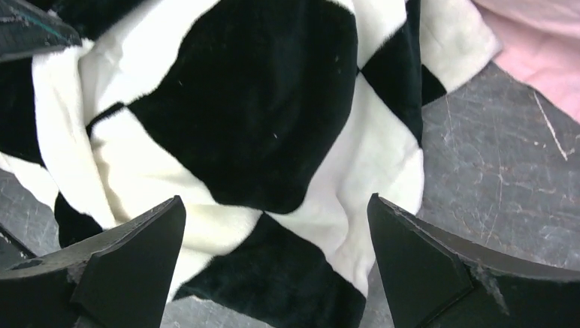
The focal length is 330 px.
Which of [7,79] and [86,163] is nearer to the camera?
[86,163]

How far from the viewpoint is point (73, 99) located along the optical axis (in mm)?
235

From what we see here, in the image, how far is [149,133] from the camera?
225 millimetres

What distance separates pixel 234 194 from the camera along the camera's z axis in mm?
213

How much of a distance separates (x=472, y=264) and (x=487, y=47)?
1.002 ft

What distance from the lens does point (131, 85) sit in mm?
243

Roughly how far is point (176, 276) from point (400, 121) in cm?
20.9

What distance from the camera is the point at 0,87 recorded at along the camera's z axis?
0.886ft

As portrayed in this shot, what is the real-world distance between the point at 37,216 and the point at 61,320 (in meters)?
0.355

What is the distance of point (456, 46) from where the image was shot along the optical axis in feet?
0.995

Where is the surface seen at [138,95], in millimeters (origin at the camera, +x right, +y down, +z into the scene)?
(-113, -51, 238)

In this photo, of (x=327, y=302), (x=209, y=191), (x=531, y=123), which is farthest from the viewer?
(x=531, y=123)

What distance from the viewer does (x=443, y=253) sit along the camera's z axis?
0.277ft

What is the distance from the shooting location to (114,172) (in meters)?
0.230

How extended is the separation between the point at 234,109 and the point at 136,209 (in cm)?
9.9

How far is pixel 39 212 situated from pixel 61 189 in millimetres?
155

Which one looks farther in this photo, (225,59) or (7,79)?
(7,79)

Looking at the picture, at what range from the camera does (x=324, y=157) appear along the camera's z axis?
0.234 meters

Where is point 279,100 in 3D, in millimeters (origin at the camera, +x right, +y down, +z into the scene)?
(-7, -43, 217)

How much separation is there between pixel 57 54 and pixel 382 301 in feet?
1.090

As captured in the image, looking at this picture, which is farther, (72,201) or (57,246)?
(57,246)

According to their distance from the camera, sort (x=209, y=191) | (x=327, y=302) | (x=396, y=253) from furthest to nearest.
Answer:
(x=327, y=302)
(x=209, y=191)
(x=396, y=253)

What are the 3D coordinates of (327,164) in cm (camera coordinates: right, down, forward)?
(2.9, 0.1, 25.1)
